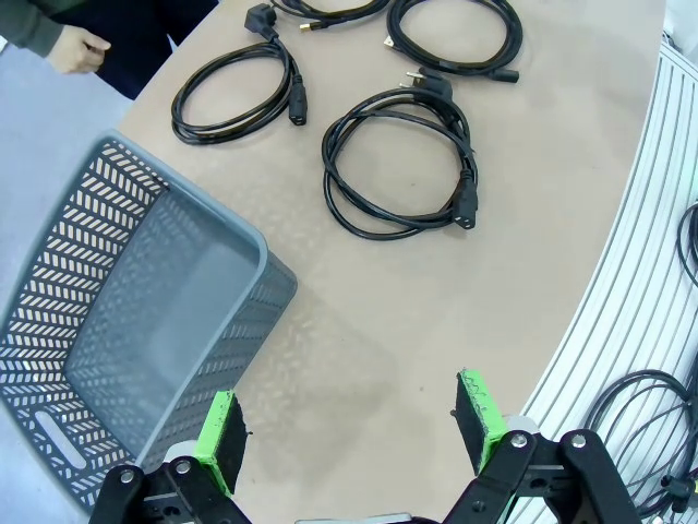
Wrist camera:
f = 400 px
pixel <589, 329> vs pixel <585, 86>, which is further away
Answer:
Pixel <589, 329>.
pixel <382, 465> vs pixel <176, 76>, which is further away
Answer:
Pixel <176, 76>.
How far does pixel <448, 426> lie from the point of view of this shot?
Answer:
34.3 cm.
